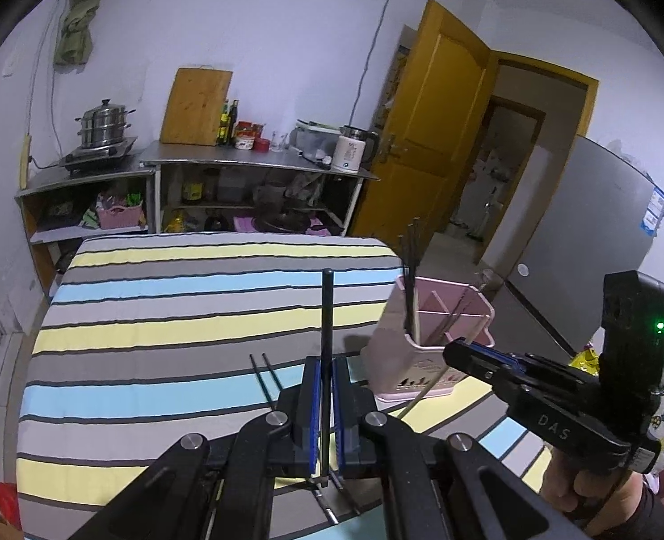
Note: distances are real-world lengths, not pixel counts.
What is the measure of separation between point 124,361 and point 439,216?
2197mm

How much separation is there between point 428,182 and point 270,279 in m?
1.624

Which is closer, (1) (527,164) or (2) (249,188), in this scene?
(2) (249,188)

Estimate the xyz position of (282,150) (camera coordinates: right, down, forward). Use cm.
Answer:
(-28.5, -70.0, 147.7)

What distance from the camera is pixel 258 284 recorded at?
0.462 metres

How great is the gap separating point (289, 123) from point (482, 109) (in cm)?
138.4

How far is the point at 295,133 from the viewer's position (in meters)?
1.486

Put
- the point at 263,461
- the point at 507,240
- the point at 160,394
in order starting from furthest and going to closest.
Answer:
1. the point at 507,240
2. the point at 160,394
3. the point at 263,461

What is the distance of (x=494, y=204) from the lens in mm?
3530

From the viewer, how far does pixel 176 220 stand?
1375 millimetres

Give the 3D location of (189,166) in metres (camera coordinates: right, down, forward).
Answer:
(-0.743, -0.564, 1.240)

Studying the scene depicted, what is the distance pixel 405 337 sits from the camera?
29.5 cm

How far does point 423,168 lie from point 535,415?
5.949 feet

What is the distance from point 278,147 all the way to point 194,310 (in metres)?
1.341

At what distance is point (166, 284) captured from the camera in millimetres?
397

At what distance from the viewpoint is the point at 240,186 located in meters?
1.444

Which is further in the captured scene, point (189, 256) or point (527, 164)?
point (527, 164)

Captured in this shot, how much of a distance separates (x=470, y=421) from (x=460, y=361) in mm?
255

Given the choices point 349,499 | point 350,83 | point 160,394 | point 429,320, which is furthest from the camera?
point 350,83

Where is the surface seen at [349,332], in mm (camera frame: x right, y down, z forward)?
(27, 99, 426)

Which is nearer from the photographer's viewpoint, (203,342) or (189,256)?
(203,342)

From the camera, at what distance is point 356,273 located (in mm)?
584

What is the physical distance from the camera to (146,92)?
3.196 feet
